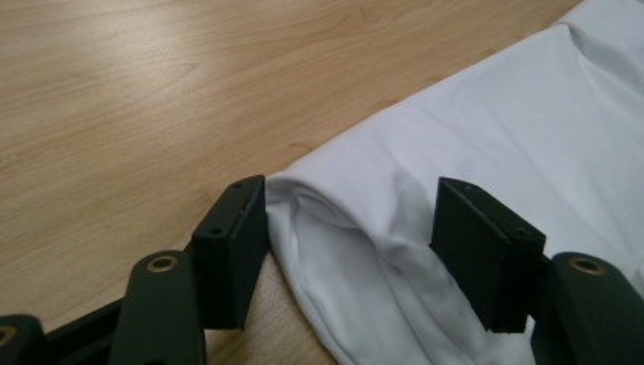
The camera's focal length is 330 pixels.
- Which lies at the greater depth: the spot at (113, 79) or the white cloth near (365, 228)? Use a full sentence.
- Of the pair the spot at (113, 79) and the white cloth near (365, 228), the one farther out is the spot at (113, 79).
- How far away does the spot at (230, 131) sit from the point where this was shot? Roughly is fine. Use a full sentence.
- The distance between the camera and the spot at (230, 131) comes out to 13 cm.
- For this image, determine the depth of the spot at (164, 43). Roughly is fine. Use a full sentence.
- The range from the camera to the spot at (164, 43) is 15 cm.
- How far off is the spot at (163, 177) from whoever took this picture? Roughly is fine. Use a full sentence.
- From the viewpoint of this photo, the spot at (163, 177) is 11 cm away.
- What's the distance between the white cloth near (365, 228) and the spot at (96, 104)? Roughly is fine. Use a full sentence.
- The segment joining the white cloth near (365, 228) and the spot at (96, 104) has a length of 11 cm.
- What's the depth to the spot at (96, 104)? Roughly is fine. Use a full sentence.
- The spot at (96, 104) appears at a camera distance of 13 cm.
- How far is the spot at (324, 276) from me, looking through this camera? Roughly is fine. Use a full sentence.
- The range from the camera to the spot at (324, 276) is 9 cm.
